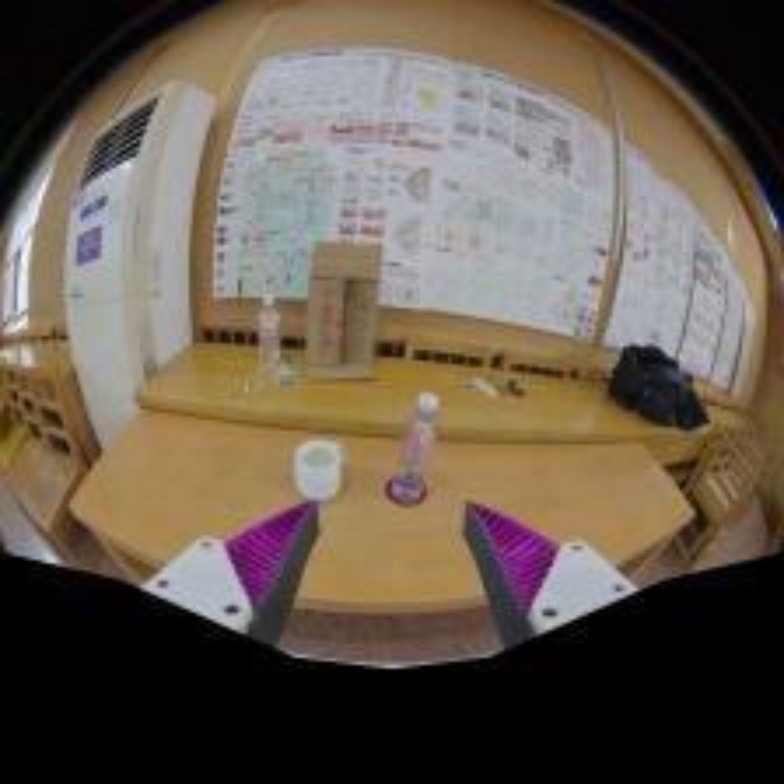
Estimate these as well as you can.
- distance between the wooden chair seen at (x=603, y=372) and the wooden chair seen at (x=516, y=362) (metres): 0.56
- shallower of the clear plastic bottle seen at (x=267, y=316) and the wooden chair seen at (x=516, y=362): clear plastic bottle
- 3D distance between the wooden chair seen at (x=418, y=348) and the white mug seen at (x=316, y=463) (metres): 0.72
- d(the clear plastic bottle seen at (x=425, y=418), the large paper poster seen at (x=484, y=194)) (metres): 0.92
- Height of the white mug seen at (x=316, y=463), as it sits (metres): 0.10
